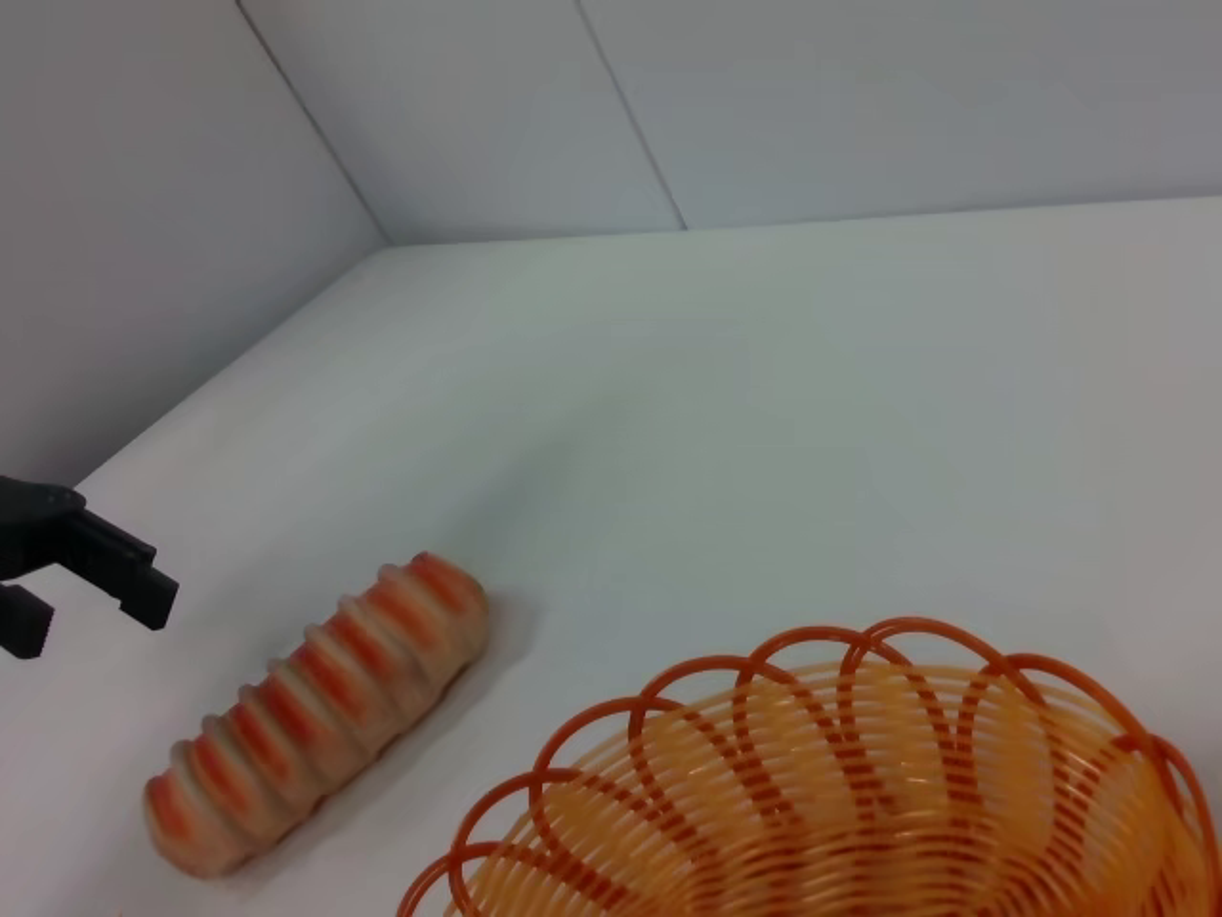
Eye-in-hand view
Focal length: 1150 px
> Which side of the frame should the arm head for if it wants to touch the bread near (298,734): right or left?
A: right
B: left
B: left
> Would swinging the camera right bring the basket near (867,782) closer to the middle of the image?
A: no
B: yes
B: yes
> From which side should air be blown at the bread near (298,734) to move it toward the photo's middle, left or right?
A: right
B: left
B: left
